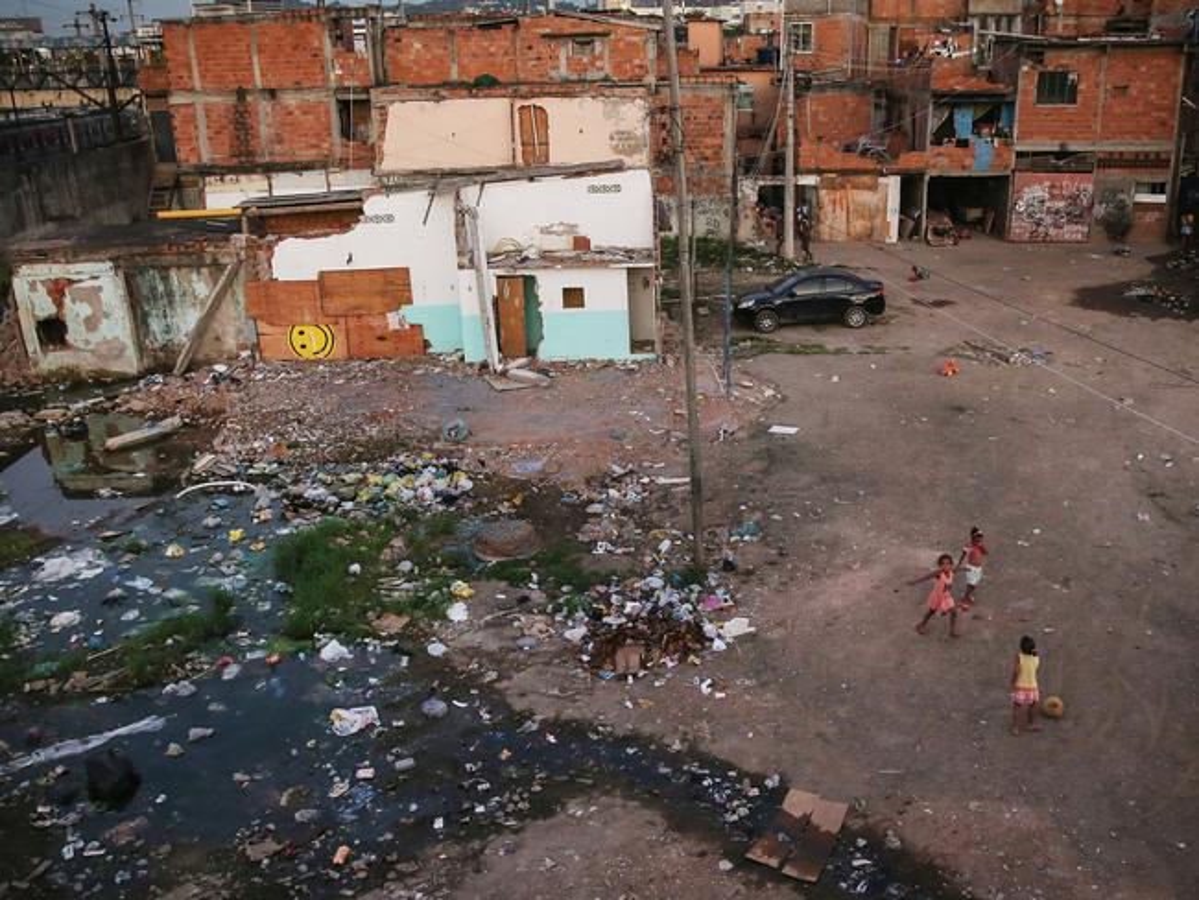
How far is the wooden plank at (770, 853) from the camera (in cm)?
810.9
